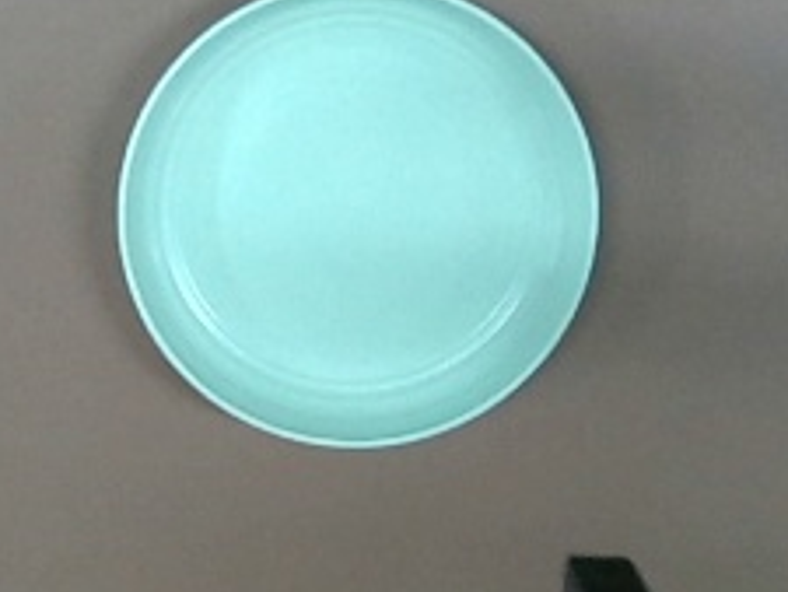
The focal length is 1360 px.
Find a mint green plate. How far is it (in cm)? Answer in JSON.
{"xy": [358, 173], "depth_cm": 58.4}
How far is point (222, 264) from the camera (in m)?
0.588
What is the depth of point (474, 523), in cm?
61.2
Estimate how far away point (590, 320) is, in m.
0.599
